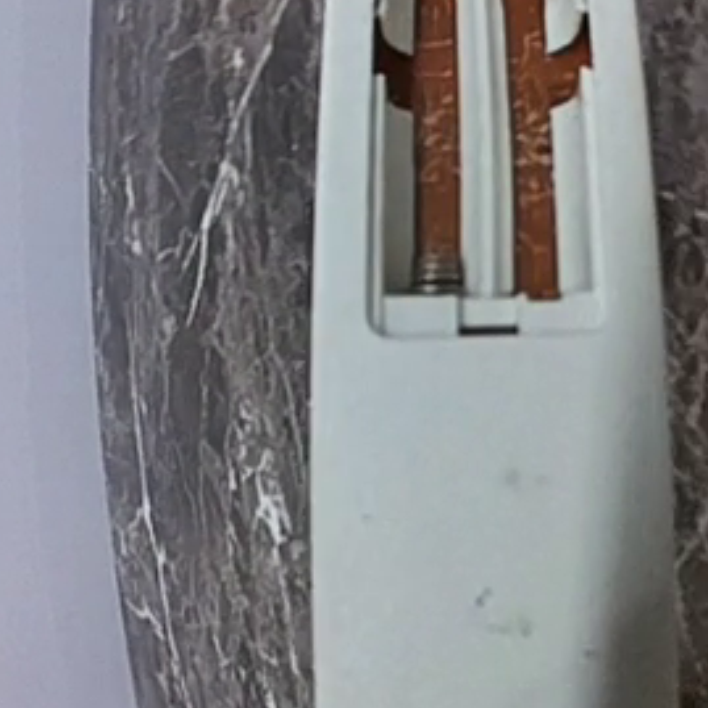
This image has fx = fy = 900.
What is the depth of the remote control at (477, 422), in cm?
8.6
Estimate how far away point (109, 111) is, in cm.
43.6
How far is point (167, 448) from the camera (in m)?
0.397
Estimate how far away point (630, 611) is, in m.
0.082
